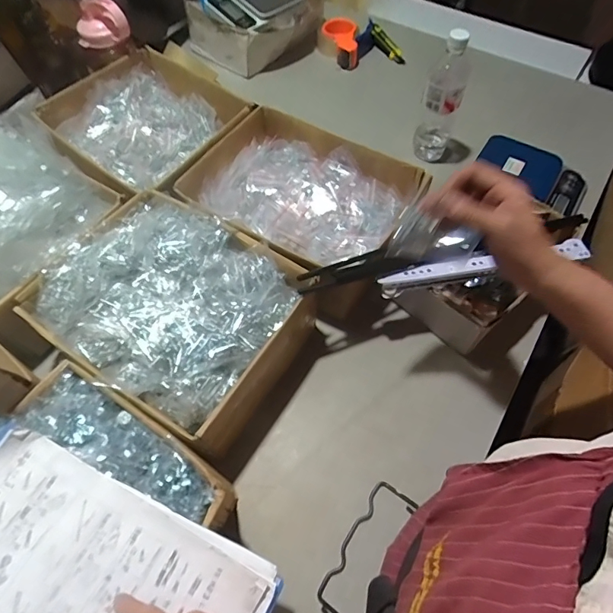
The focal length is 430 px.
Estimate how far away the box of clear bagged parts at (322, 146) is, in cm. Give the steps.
Edges: (200, 157), (365, 297)
Real size ≈ 35.3 cm
Size in the image = √((365 − 200)² + (297 − 157)²) = 216 px
Depth = focal length × real size ÷ size in the image = 430 × 35.3 ÷ 216 = 70.3 cm
